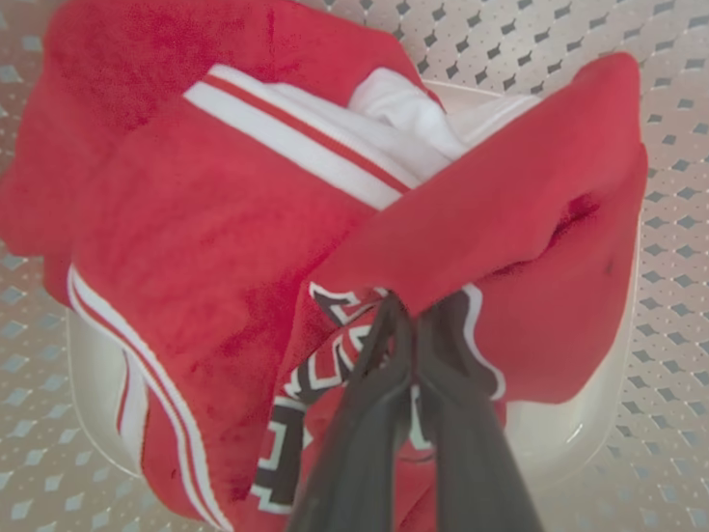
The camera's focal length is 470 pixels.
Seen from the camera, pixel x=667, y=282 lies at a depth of 195mm.
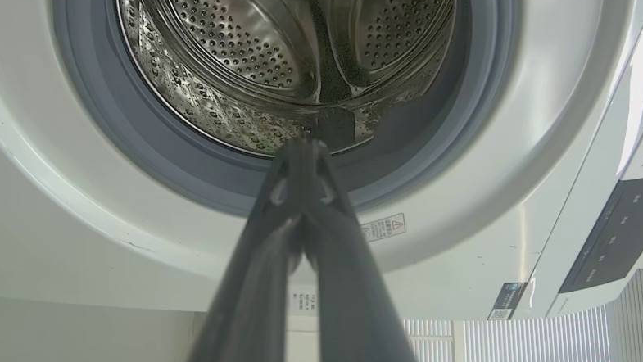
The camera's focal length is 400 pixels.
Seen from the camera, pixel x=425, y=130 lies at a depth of 348mm.
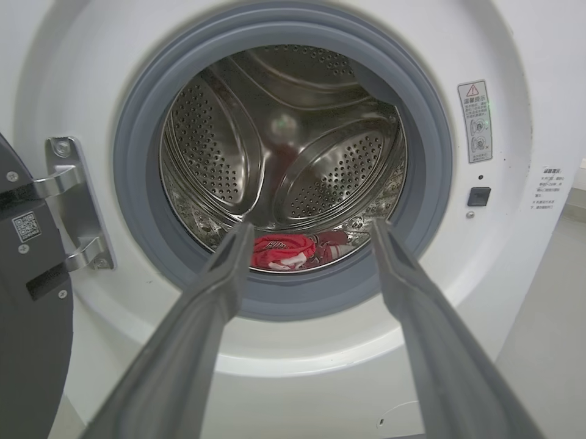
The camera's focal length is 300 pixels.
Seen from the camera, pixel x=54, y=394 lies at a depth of 286mm.
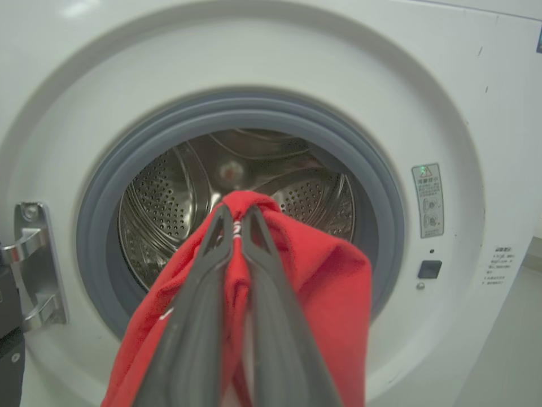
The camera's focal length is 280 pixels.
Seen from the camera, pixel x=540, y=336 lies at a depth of 909mm.
